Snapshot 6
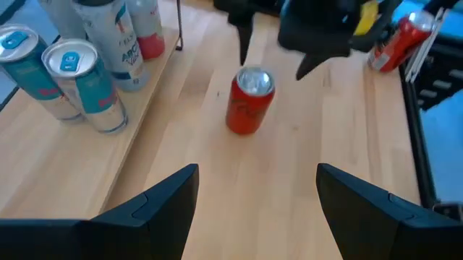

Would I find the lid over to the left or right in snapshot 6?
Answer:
left
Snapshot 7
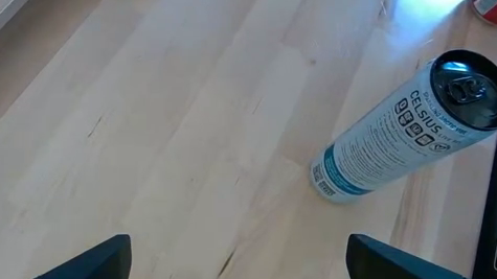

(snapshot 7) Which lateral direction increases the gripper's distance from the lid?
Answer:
left
